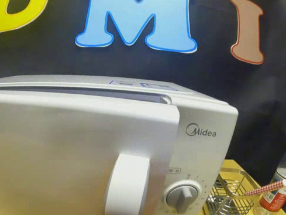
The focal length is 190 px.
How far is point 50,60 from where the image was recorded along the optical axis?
509mm

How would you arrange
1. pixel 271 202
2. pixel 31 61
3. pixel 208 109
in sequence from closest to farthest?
pixel 208 109 → pixel 271 202 → pixel 31 61

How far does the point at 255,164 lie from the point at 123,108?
0.637 metres

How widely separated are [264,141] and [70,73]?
25.64 inches

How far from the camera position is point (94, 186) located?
118 millimetres

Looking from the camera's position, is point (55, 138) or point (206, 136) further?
point (206, 136)

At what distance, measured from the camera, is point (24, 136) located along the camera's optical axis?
115 millimetres

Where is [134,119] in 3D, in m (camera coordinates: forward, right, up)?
(0.107, -0.004, -0.008)

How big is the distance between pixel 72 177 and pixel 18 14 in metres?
0.649

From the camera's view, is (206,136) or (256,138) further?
(256,138)

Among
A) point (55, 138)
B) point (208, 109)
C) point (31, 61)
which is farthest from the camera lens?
point (31, 61)

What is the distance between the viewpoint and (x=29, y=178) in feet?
0.409

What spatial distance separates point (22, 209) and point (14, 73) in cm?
51.8

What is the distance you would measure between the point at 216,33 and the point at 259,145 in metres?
0.419

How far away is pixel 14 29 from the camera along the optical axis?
0.472 meters

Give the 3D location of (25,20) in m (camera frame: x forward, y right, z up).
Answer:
(0.472, -0.350, 0.346)

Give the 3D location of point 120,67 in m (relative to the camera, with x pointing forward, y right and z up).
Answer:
(0.523, -0.058, 0.129)

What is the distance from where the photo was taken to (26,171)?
4.83 inches

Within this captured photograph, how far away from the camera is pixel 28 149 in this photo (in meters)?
0.117

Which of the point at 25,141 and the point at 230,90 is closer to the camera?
the point at 25,141

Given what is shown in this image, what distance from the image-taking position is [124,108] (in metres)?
0.109

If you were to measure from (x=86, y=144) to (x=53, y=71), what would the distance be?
485 mm

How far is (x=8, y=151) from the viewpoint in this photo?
4.78 inches
